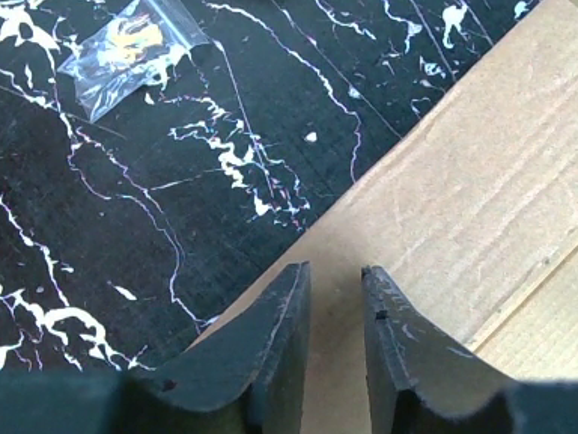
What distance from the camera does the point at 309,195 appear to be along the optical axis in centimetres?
24.9

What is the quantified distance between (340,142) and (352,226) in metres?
0.10

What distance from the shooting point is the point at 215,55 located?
0.873 feet

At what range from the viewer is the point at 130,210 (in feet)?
0.85

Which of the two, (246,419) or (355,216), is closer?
(246,419)

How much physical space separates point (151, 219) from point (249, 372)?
0.603 feet

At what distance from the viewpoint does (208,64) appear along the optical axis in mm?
266

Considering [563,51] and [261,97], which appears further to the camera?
[261,97]

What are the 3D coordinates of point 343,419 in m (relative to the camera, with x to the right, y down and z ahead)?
(0.014, 0.051, 0.149)

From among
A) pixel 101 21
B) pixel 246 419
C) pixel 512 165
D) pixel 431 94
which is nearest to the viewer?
pixel 246 419

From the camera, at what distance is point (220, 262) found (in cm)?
25.0

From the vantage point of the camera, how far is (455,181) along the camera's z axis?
0.502ft

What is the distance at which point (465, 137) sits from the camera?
0.15m

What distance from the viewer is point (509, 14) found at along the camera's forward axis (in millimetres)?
249

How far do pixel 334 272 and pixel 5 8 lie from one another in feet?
0.74

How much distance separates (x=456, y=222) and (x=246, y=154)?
0.412 ft

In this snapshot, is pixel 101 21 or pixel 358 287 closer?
pixel 358 287

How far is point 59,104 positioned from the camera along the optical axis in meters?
0.27

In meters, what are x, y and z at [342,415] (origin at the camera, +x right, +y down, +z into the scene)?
(0.014, 0.050, 0.149)

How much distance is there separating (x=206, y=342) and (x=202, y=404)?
0.091 ft

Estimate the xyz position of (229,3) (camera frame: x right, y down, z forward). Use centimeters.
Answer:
(-2.7, -9.8, 26.9)

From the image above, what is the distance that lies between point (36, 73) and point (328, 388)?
8.26 inches

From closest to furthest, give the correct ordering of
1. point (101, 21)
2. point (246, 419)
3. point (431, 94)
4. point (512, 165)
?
1. point (246, 419)
2. point (512, 165)
3. point (431, 94)
4. point (101, 21)
